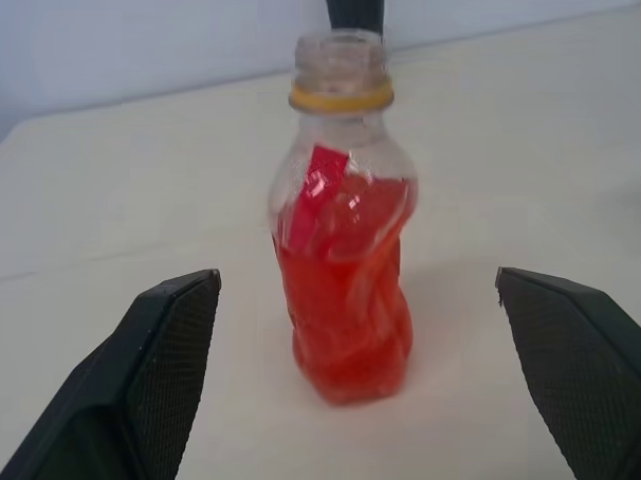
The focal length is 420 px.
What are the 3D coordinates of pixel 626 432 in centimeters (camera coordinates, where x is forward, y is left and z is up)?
(6.0, -4.5, -2.9)

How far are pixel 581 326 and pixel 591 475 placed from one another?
0.025 m

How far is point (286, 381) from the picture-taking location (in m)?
0.215

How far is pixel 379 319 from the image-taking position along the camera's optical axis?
0.582 feet

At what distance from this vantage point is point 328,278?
0.155m

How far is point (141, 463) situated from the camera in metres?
0.062

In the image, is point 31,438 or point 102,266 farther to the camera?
point 102,266

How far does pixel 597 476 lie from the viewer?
0.217 ft

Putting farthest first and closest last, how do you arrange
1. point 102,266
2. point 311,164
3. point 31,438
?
point 102,266
point 311,164
point 31,438

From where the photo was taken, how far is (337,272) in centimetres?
15.3

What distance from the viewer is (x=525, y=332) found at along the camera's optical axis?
90 mm

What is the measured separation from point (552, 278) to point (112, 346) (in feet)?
0.281

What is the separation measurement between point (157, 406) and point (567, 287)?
7.7cm

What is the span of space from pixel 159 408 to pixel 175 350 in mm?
10

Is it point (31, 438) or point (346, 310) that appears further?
point (346, 310)

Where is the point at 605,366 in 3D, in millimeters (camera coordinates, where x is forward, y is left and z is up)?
(64, -45, -20)

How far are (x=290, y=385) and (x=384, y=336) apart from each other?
6.2 centimetres

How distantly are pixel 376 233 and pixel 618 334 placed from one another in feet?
0.313

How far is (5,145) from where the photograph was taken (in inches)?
22.17

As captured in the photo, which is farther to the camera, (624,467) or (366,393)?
(366,393)

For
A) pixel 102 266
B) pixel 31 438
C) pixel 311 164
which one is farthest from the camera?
pixel 102 266

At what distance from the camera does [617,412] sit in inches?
2.43

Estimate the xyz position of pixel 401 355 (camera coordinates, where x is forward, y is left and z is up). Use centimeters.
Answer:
(19.7, -3.9, -5.5)
